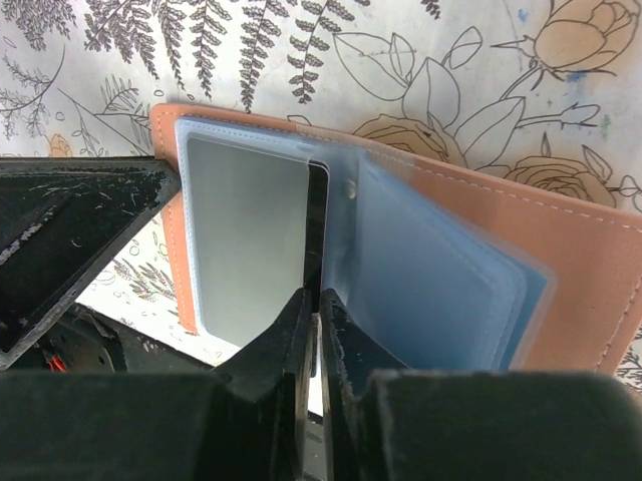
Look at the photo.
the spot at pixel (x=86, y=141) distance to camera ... 7.8 inches
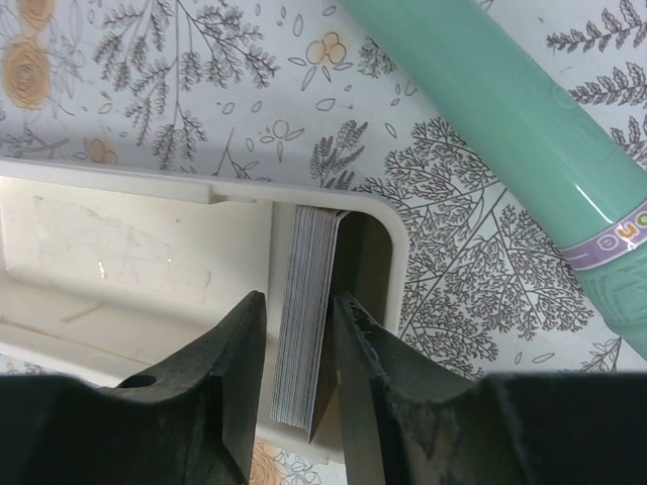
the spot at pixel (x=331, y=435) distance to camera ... 6.0 inches
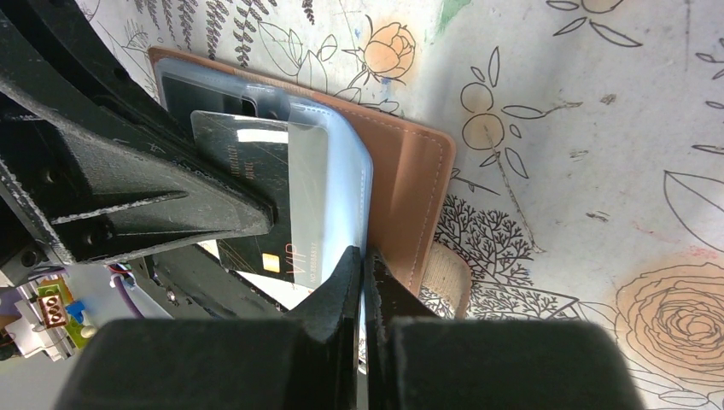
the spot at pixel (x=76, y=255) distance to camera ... 5.8 inches
